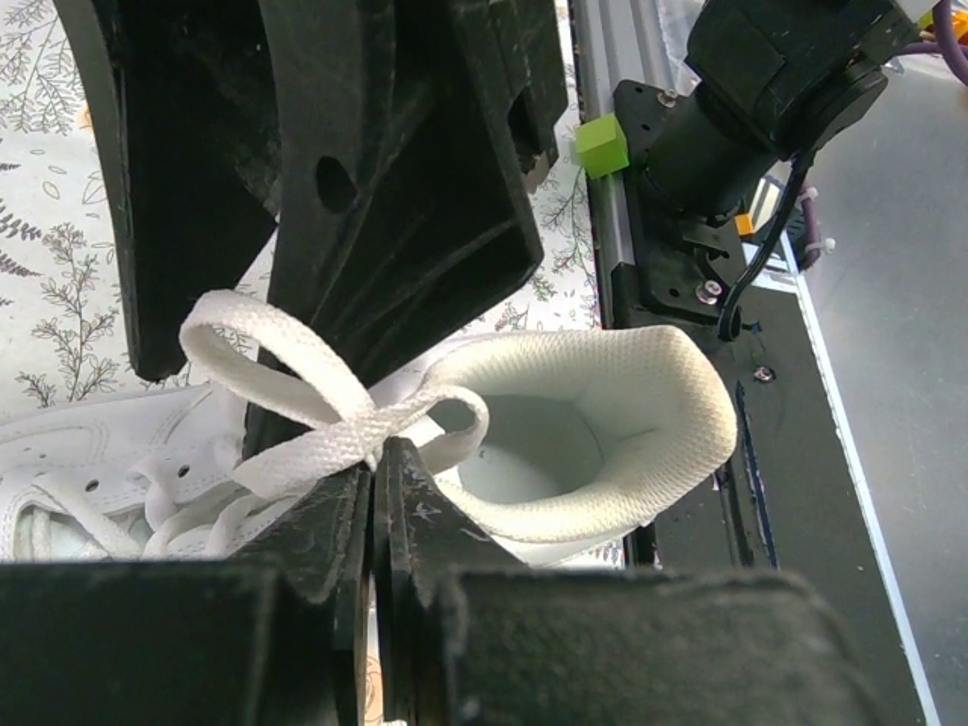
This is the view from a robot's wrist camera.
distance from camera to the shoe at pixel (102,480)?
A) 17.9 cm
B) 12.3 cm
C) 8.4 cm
A
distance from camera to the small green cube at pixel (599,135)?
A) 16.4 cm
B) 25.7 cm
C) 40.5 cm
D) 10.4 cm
C
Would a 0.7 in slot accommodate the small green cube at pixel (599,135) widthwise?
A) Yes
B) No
B
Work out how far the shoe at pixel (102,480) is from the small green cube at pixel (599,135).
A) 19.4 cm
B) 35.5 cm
B
